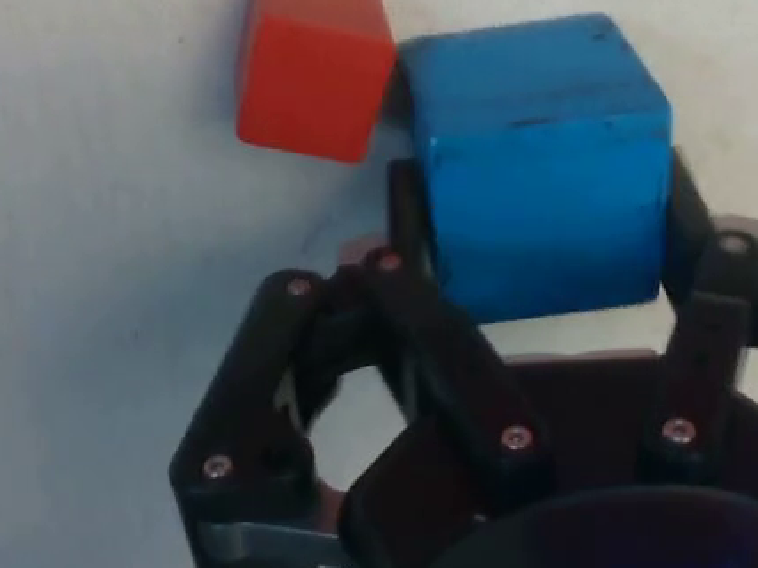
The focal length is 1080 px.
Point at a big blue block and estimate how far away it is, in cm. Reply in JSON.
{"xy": [542, 119], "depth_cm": 20.8}
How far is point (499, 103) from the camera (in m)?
0.22
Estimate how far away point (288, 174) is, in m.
0.27
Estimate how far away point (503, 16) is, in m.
0.26
